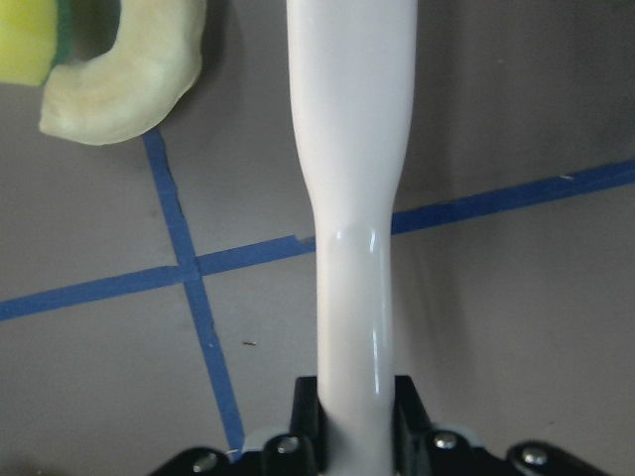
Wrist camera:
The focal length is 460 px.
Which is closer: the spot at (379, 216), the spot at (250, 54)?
The spot at (379, 216)

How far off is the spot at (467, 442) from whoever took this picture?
Roughly 11.3 centimeters

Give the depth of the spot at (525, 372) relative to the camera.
Roughly 21.5 centimeters

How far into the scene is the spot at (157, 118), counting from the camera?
Roughly 19.6 centimeters

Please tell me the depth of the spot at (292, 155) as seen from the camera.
Roughly 20.9 centimeters

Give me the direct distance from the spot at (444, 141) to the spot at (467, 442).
Roughly 13.0 centimeters

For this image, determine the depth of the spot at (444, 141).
Roughly 20.2 centimeters

